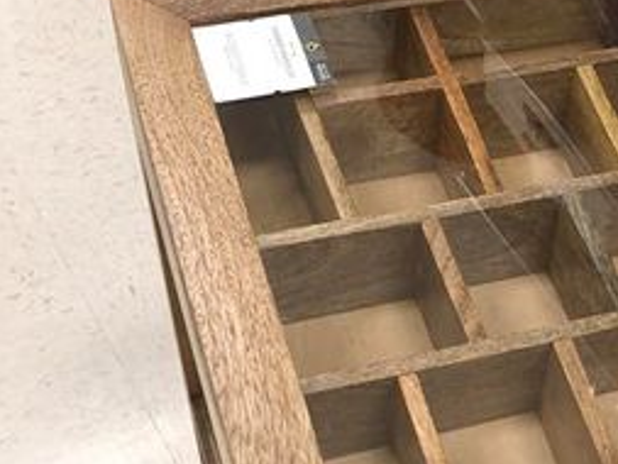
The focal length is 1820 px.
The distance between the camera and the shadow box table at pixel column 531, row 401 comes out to four feet.
